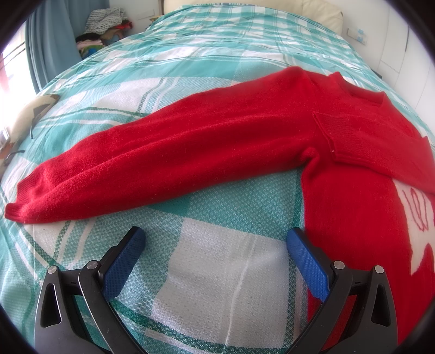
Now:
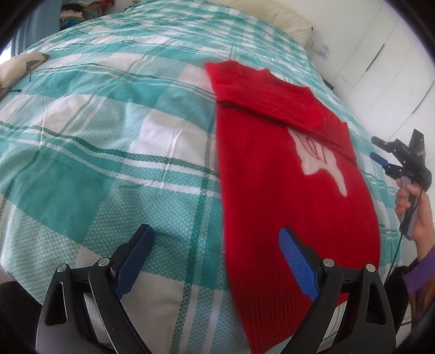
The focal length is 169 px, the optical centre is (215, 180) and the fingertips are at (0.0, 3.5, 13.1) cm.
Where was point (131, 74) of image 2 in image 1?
[144, 116]
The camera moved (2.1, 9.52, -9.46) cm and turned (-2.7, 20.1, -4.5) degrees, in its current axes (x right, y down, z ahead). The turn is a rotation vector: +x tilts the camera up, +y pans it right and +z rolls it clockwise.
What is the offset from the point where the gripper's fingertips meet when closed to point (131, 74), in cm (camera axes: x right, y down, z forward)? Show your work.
Match in image 1: (144, 116)
Lens distortion: too large to triangulate
Depth by eye ≈ 20.9 cm
Right of the camera ≈ -13.7 cm
Down from the camera ≈ -17.3 cm
Offset = (right, down, depth) - fingertips = (-13.7, -17.3, 20.9) - (0.0, 3.5, 13.1) = (-13.7, -20.8, 7.8) cm
Is that point where the fingertips would close? no
